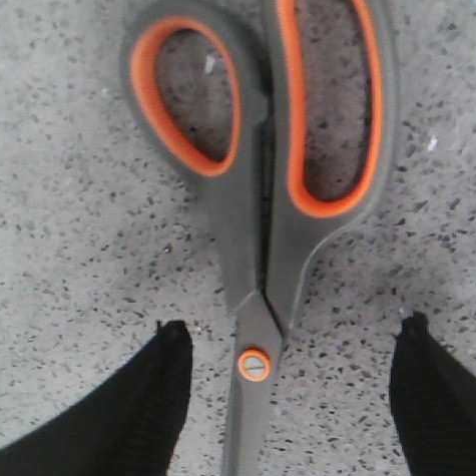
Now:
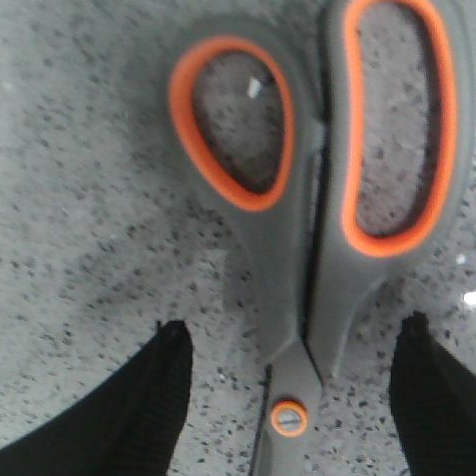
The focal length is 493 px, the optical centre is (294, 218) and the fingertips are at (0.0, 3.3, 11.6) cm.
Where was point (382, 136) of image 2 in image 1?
[325, 107]
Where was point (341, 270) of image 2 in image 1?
[290, 229]
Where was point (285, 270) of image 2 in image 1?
[242, 229]
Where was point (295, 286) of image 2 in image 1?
[253, 245]
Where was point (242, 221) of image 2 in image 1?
[202, 186]
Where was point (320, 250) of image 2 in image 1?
[272, 212]
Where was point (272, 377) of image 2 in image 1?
[238, 328]
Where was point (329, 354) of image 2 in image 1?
[286, 307]
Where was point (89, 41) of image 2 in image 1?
[66, 25]
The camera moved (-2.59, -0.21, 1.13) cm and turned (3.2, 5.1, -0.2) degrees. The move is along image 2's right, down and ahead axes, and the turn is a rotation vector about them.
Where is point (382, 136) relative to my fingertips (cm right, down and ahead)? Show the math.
In image 1: (325, 107)
Lens distortion: small
With the camera's turn undone = (325, 107) rotated by (-3.2, -5.1, 0.2) degrees = (281, 136)
Parallax in x = 281 - 382 = -101 px
Pixels from centre = 281 - 294 = -13 px
Depth = (focal length * move right - pixels from centre * move ahead) / parallax = (493 * (-2.59) - (-13) * 1.13) / (-101) = (-1276.87 - (-14.69)) / (-101) = -1262.18 / (-101) = 12.5 cm
Right of the camera = (x - centre x) * depth / focal length = (382 - 294) * 12.5 / 493 = 2.2 cm
Down from the camera = (y - centre y) * depth / focal length = (136 - 218) * 12.5 / 493 = -2.1 cm
From the fingertips = (right, down, depth) - fingertips = (2.2, -2.1, 12.5) - (0.0, 3.3, 11.6) = (2.2, -5.4, 0.9) cm
Between the fingers? no
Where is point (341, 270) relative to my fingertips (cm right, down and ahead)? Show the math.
In image 1: (290, 229)
Lens distortion: small
With the camera's turn undone = (290, 229) rotated by (-3.2, -5.1, 0.2) degrees = (246, 257)
Parallax in x = 246 - 341 = -95 px
Pixels from centre = 246 - 294 = -48 px
Depth = (focal length * move right - pixels from centre * move ahead) / parallax = (493 * (-2.59) - (-48) * 1.13) / (-95) = (-1276.87 - (-54.24)) / (-95) = -1222.63 / (-95) = 12.9 cm
Right of the camera = (x - centre x) * depth / focal length = (341 - 294) * 12.9 / 493 = 1.2 cm
Down from the camera = (y - centre y) * depth / focal length = (270 - 218) * 12.9 / 493 = 1.4 cm
From the fingertips = (right, down, depth) - fingertips = (1.2, 1.4, 12.9) - (0.0, 3.3, 11.6) = (1.2, -1.9, 1.3) cm
Between the fingers? no
